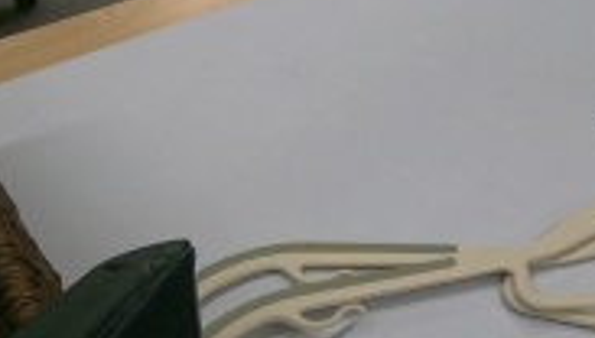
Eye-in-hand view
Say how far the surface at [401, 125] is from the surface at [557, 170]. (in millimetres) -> Around 86 millimetres.
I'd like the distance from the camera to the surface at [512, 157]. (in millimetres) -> 342 millimetres or so.
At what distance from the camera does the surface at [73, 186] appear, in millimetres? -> The depth is 361 millimetres.
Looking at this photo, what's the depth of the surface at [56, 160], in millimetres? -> Roughly 378 millimetres from the viewpoint.
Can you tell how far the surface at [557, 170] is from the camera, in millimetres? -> Its depth is about 331 millimetres.
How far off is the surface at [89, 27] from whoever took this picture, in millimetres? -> Around 529 millimetres.
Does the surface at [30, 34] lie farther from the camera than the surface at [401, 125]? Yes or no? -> Yes.
